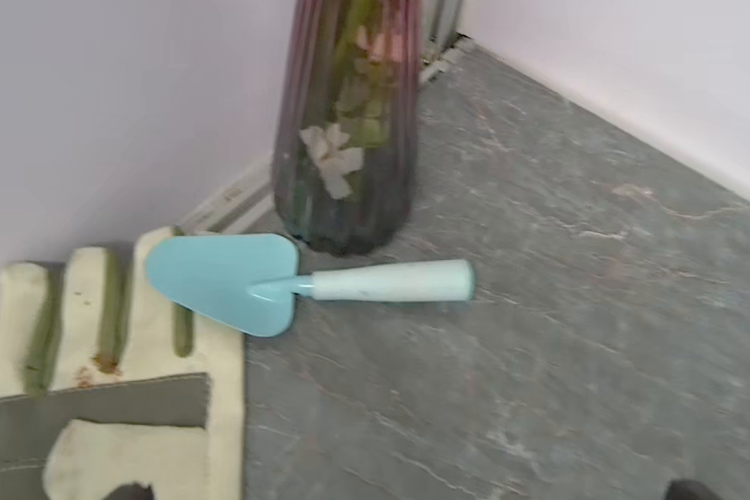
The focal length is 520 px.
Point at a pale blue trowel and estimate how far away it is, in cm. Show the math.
Pixel: (243, 282)
Edges: (155, 288), (475, 280)
Size in pixels = sqrt((475 - 155)**2 + (288 - 280)**2) = 320 px
Physical size ~ 19.7 cm
Distance from the camera = focal length * physical size / size in pixels = 520 * 19.7 / 320 = 32.0 cm
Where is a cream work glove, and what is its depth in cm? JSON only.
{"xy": [102, 407], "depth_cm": 27.6}
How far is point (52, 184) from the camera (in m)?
0.30
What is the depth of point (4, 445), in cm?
25.9
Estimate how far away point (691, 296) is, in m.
0.39
